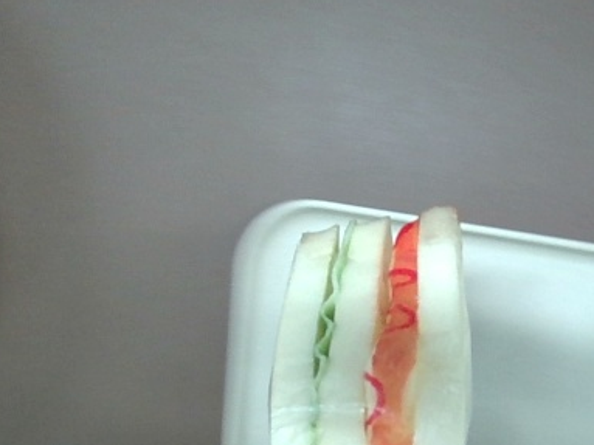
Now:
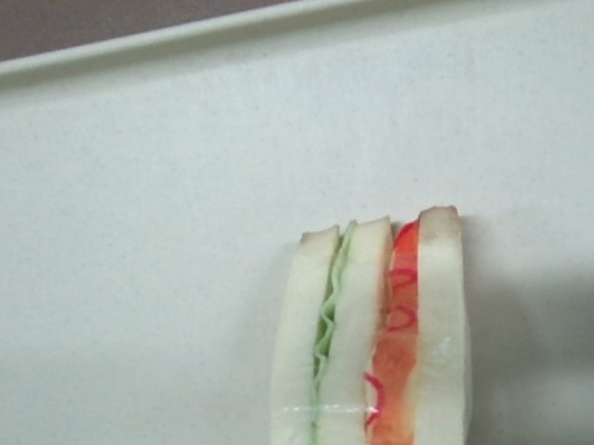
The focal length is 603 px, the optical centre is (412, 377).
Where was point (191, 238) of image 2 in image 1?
[516, 356]
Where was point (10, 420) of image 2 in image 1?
hidden
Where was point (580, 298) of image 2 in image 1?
out of view
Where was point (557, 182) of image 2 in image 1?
out of view
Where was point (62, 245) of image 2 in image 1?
hidden
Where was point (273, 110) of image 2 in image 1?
out of view
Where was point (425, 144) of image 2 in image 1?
out of view
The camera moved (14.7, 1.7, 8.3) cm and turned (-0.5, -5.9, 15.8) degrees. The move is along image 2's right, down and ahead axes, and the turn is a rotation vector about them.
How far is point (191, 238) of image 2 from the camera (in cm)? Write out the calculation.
Match in image 1: (516, 356)
Lens distortion: small
Without the rotation = (516, 356) rotated by (0.5, 5.9, -15.8) degrees = (570, 313)
Parallax in x = 570 - 191 = 379 px
Pixels from centre = 570 - 412 = 158 px
Depth = (focal length * move right - pixels from centre * move ahead) / parallax = (603 * 14.7 - 158 * 8.3) / 379 = (8864.1 - 1311.4) / 379 = 7552.7 / 379 = 19.9 cm
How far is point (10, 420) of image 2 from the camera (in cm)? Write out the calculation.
Match in image 1: hidden, so can't triangulate
Depth ≈ 22.4 cm
